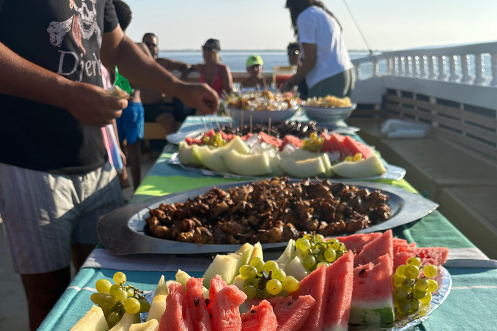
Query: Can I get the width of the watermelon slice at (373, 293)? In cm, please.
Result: 5.8 cm
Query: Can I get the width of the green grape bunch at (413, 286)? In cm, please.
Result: 6.2 cm
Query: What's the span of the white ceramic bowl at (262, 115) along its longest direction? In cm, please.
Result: 26.0 cm
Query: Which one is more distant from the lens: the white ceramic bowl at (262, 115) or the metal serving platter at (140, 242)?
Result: the white ceramic bowl
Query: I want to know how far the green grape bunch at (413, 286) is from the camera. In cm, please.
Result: 97.1 cm
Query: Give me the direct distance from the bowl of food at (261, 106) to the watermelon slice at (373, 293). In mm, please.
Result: 1556 mm
